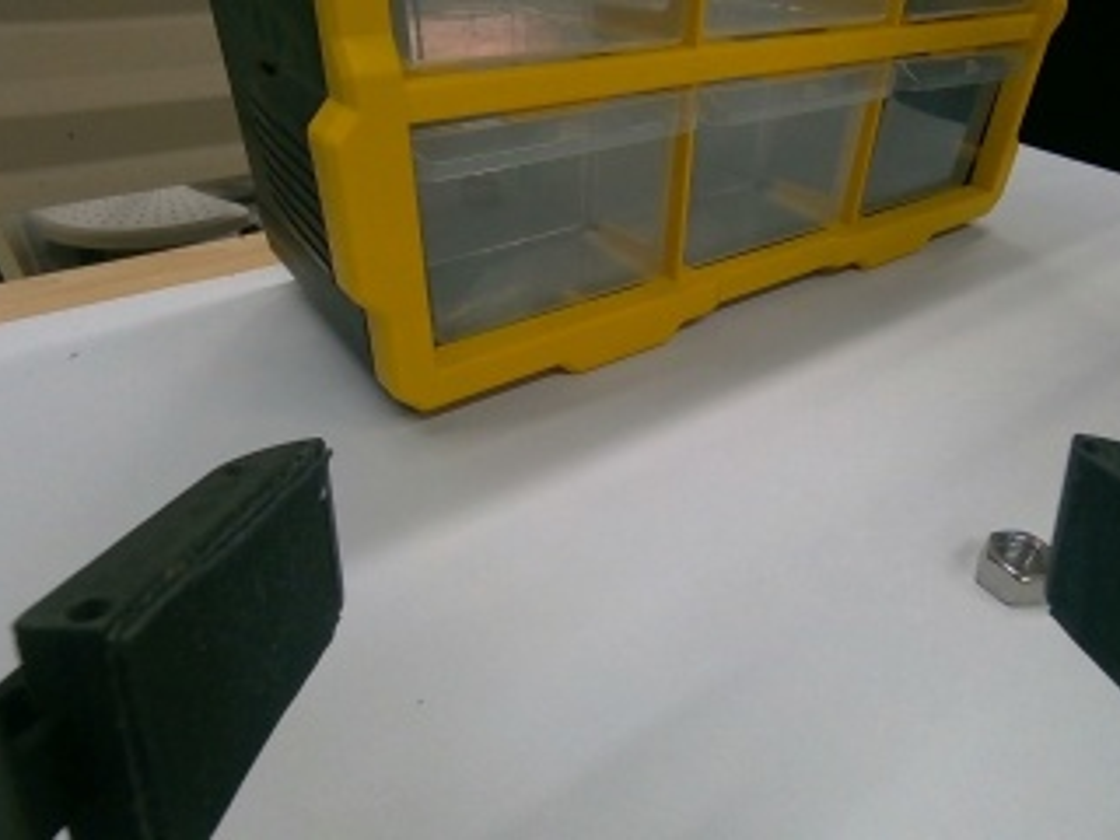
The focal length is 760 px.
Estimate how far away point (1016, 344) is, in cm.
35.3
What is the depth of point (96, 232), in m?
1.307
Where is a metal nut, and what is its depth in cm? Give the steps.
Location: (1016, 551)
Endpoints: (1013, 533), (1013, 603)
Apparent span = 603 - 533 = 70 px
Real span ≈ 2.1 cm
Distance = focal length * real span / apparent span = 760 * 2.1 / 70 = 22.8 cm
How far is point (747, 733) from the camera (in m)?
0.191
